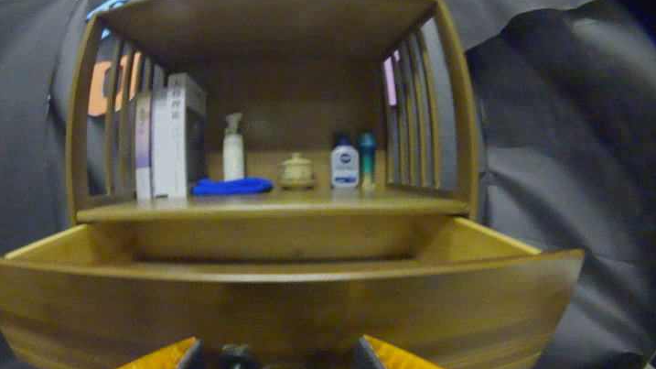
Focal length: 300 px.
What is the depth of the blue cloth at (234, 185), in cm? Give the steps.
Physical size ≈ 14.9 cm
Edge pixels: (193, 187), (272, 185)
Size in pixels = √((272 - 193)² + (187 - 185)²) = 79 px
Distance = focal length × physical size / size in pixels = 300 × 14.9 / 79 = 56.6 cm
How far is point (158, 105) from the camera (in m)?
0.477
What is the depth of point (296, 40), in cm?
49.6
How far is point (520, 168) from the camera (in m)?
0.673
